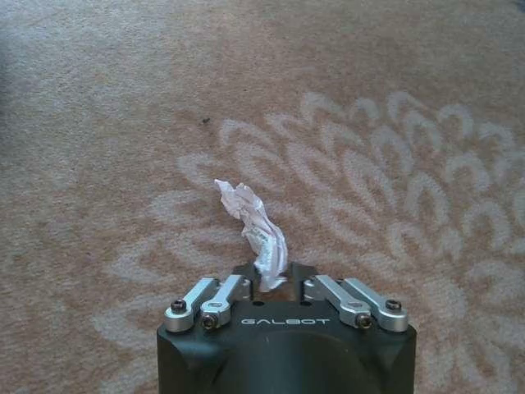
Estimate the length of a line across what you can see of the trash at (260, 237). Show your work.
True span ≈ 8.0 cm
Edge pixels: (237, 186), (282, 283)
Span in the image = √((282 − 237)² + (283 − 186)²) = 107 px
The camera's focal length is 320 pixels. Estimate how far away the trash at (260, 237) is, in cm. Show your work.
Depth = focal length × true span ÷ span in the image = 320 × 8.0 ÷ 107 = 23.9 cm
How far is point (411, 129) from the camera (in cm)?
32.0
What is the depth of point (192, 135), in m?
0.30
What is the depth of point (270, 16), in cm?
44.1
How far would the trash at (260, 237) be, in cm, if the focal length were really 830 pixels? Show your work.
Depth = focal length × true span ÷ span in the image = 830 × 8.0 ÷ 107 = 62.1 cm
